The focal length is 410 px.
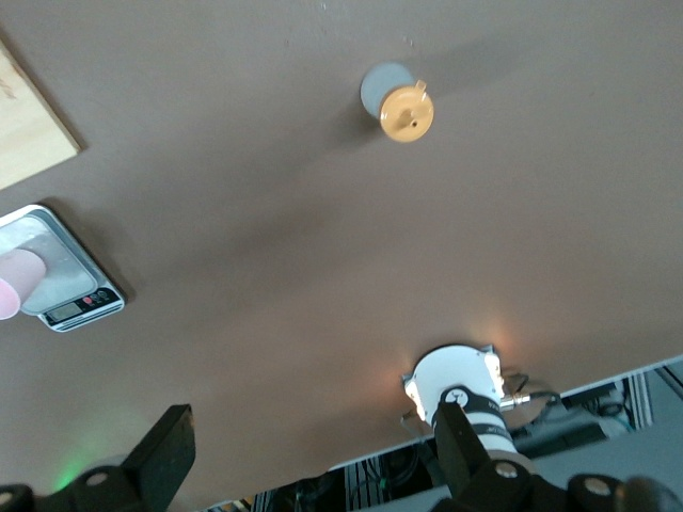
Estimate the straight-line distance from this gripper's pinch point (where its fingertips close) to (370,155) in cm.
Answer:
47.3

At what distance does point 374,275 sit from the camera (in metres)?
0.691

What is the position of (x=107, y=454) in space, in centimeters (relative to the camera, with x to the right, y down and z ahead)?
(-52.4, 43.7, 90.6)

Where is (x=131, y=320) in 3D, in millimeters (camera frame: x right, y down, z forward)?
(-372, 110, 721)

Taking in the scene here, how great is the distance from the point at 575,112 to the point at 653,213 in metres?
0.233

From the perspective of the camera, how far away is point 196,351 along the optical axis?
0.761 m

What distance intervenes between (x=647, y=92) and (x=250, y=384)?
803 mm

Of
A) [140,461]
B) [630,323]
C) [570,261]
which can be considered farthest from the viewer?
[630,323]

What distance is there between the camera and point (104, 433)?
0.870 m

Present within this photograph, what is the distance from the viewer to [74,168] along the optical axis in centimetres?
57.9

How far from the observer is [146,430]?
86.9 cm

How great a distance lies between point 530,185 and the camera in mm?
619

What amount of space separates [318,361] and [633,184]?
1.971ft

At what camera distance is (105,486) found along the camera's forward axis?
0.326ft

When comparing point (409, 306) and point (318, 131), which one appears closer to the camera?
point (318, 131)

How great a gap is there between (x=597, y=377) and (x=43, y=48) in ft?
3.520

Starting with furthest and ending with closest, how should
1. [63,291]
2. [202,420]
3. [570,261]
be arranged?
[202,420] > [570,261] > [63,291]

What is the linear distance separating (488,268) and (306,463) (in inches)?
24.30

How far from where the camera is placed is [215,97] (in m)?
0.540

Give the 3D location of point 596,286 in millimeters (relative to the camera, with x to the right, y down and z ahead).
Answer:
(443, 50, 720)

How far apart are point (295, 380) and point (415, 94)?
59.5 centimetres

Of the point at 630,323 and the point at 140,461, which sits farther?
the point at 630,323

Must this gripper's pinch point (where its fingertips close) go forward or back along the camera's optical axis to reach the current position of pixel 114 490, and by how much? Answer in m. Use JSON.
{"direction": "back", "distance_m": 0.065}

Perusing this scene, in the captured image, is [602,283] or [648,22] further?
[602,283]

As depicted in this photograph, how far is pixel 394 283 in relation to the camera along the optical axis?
2.296ft

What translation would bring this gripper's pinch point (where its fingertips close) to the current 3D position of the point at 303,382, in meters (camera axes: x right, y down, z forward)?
(-0.069, 0.186, 0.648)

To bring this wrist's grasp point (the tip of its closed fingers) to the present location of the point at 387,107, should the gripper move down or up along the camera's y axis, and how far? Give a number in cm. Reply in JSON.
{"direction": "up", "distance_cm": 20.7}
